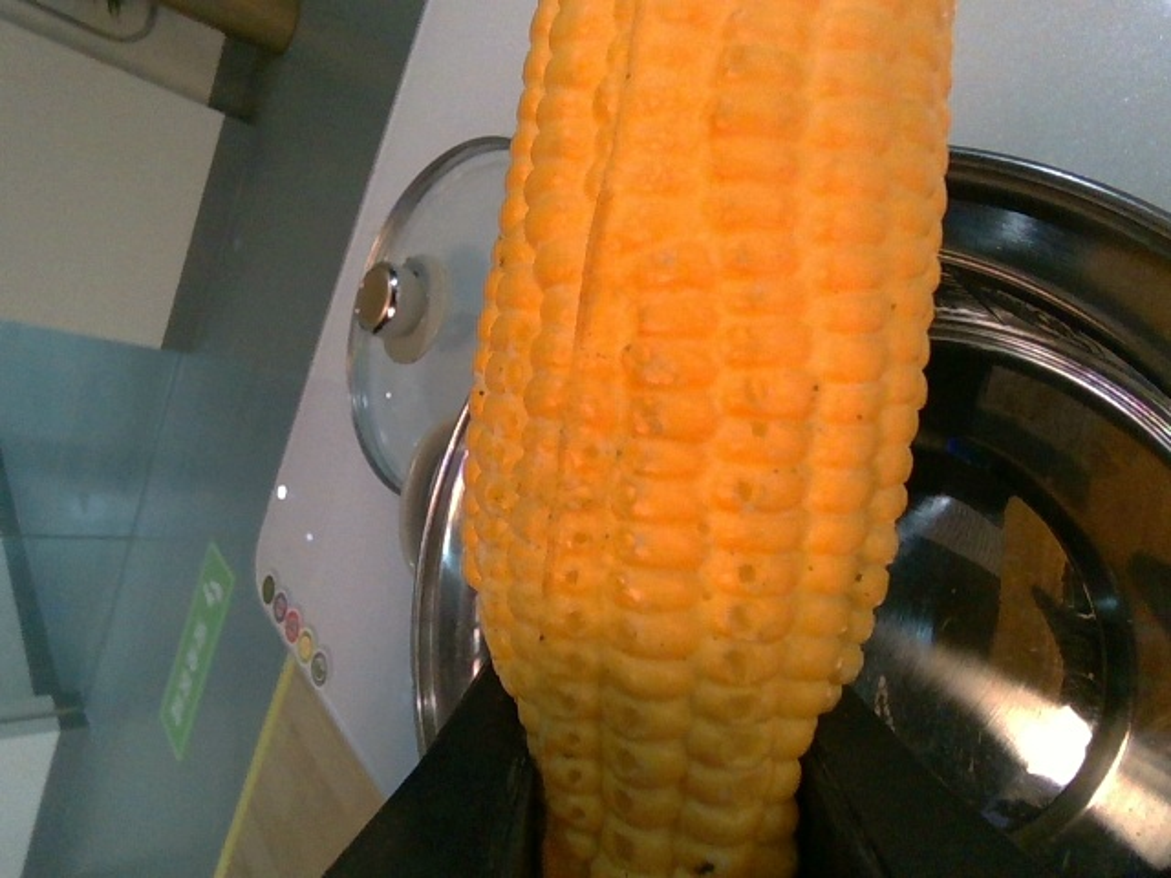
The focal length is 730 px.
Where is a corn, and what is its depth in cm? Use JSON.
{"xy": [714, 458], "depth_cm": 6.4}
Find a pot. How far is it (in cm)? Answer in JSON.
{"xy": [1042, 547], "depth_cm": 20.7}
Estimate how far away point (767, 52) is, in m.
0.06
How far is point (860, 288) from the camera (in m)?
0.07
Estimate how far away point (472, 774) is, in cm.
6.5
